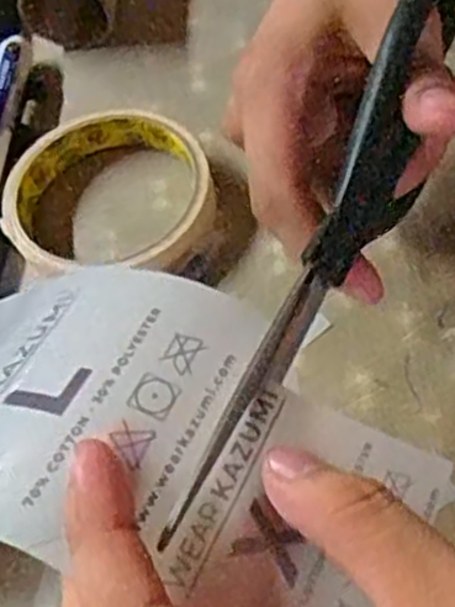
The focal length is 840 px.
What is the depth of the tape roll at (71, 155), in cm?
35.7
